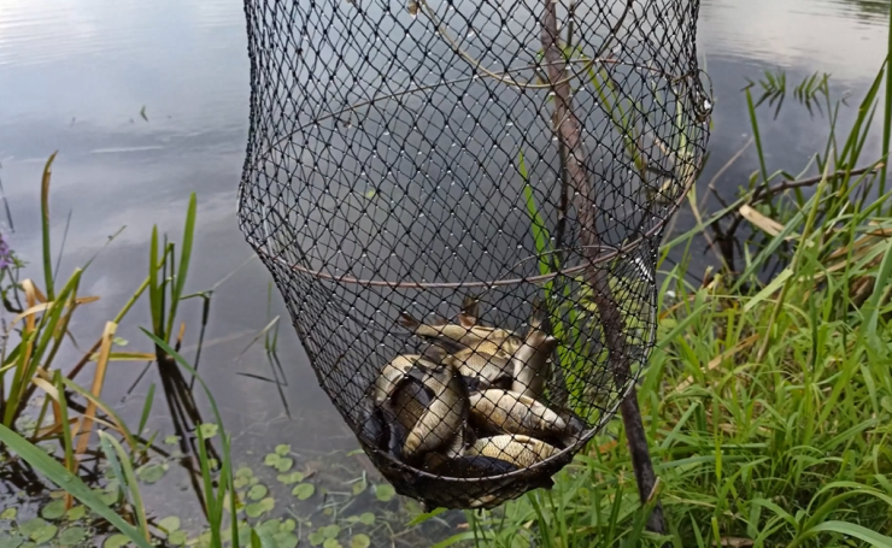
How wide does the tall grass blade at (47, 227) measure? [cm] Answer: Something like 1.0 centimeters.
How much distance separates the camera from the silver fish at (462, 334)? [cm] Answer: 62.6 centimeters from the camera.
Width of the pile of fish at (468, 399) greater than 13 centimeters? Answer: yes
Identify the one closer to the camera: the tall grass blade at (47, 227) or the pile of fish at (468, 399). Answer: The closer one is the pile of fish.
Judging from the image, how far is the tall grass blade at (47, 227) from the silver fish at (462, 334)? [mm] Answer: Roughly 673 millimeters in a straight line.
